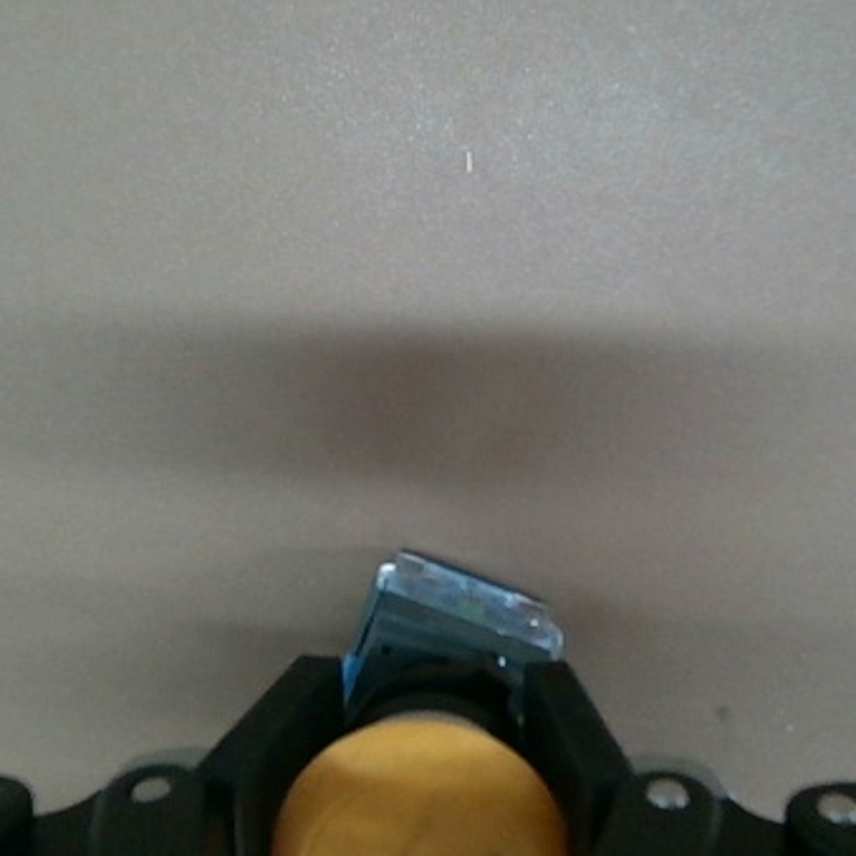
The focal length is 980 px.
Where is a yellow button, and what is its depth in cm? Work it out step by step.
Position in the image: (422, 834)
Edges: (276, 839), (564, 839)
Size in the image = 564 - 276 = 288 px
True size ≈ 3.7 cm
Distance from the camera = focal length * true size / size in the image = 980 * 3.7 / 288 = 12.6 cm
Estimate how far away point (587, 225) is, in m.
0.194
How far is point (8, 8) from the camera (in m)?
0.190
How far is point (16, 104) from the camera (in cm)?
19.2
